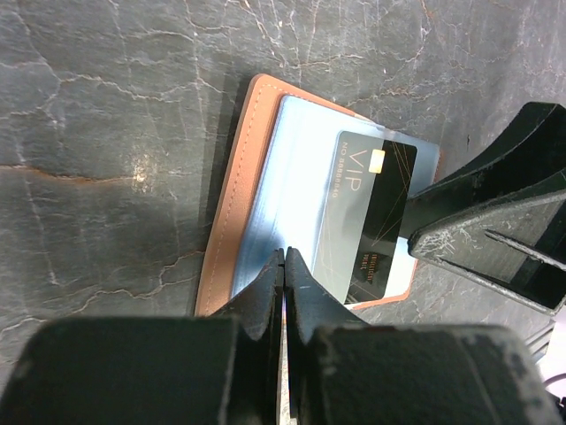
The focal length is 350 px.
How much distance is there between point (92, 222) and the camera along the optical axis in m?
0.11

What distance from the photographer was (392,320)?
0.800 feet

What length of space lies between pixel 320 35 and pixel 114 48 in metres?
0.08

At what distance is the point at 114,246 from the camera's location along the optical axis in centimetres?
11.2

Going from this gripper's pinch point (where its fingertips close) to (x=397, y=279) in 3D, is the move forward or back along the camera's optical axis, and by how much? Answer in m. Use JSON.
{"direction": "forward", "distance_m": 0.052}

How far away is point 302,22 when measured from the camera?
0.14 meters

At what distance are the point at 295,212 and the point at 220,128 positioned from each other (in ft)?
0.15

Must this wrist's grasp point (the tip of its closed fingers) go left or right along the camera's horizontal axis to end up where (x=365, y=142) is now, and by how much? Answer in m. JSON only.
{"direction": "right", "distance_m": 0.037}

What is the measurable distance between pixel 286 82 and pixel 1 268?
109 millimetres

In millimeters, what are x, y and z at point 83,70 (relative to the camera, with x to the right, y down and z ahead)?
(-57, -40, 96)

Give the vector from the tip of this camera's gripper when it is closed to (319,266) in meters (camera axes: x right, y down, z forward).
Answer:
(0.017, 0.005, 0.013)

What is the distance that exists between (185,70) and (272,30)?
40mm

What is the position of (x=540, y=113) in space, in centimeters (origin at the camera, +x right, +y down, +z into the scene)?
(14.3, -5.6, 19.3)

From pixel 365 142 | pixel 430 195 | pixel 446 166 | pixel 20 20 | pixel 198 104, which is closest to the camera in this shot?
pixel 20 20

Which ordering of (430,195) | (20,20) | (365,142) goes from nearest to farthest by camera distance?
(20,20)
(365,142)
(430,195)

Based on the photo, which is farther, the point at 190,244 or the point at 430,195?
the point at 430,195

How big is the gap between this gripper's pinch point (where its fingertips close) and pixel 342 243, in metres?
0.03

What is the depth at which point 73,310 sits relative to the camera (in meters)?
0.11

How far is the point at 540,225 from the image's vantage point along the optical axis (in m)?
0.16

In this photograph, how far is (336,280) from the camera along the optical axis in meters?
0.17

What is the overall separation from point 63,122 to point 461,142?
0.24 m

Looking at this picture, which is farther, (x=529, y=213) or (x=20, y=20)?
(x=529, y=213)

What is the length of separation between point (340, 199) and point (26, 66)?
119mm

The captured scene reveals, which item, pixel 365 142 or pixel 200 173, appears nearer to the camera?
pixel 200 173

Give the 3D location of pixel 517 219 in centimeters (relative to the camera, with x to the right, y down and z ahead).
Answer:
(10.6, 0.3, 15.9)

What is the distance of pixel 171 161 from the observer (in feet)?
0.39

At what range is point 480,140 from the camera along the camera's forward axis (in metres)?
0.27
